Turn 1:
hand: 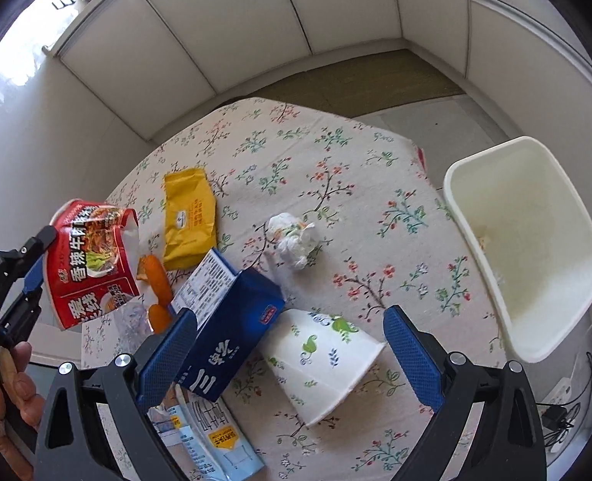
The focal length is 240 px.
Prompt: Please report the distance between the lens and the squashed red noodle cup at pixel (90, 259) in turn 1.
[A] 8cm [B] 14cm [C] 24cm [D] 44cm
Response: B

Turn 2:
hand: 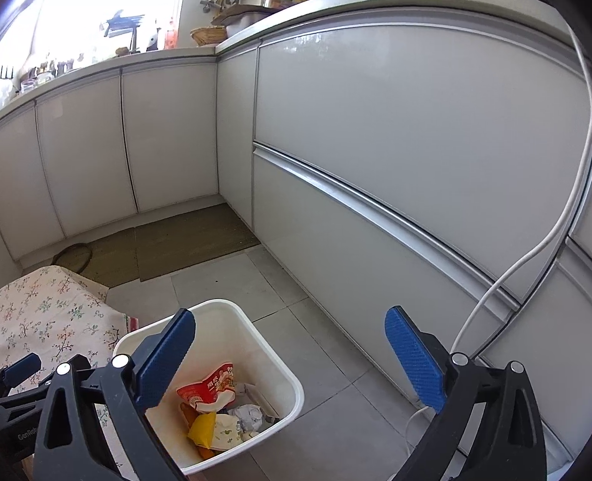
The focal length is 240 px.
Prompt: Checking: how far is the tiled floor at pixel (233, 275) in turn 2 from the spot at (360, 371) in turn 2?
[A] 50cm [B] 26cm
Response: A

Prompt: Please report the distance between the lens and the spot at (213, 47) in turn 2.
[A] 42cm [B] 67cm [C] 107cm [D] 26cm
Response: B

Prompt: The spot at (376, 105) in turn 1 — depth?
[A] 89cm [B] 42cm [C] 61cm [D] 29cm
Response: C

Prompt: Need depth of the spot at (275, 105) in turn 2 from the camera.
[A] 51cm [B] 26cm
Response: A

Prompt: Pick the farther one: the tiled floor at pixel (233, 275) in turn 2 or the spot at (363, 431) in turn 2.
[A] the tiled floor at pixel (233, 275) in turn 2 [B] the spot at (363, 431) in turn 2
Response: A

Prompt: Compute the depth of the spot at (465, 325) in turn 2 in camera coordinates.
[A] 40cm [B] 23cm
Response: B

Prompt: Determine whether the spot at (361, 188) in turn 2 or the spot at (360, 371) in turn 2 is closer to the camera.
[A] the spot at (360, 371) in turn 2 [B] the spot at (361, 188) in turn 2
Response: B

